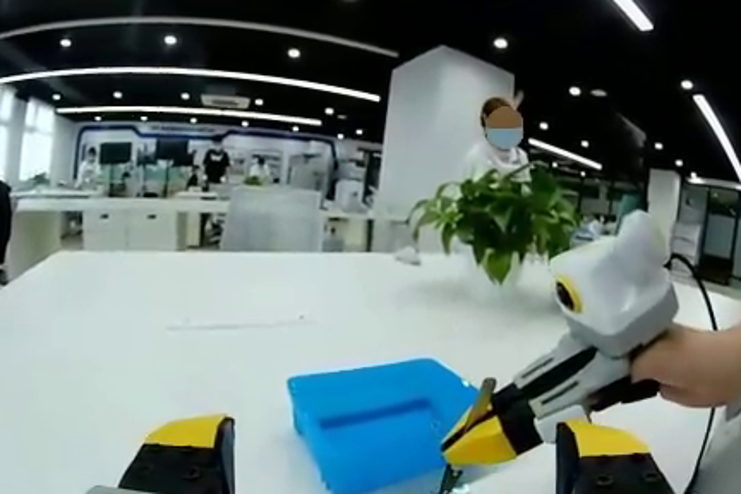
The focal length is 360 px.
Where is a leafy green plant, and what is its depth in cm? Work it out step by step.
Pixel: (513, 216)
Endpoints: (472, 179), (516, 265)
Apparent span = √((516 − 472)² + (265 − 179)²) = 97 px
Real span ≈ 21.5 cm
Depth = focal length × real span ÷ apparent span = 360 × 21.5 ÷ 97 = 79.8 cm
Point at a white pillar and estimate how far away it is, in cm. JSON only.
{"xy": [441, 88], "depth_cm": 318.2}
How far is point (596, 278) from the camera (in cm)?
19.3
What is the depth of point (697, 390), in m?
0.165
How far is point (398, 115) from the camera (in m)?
3.764
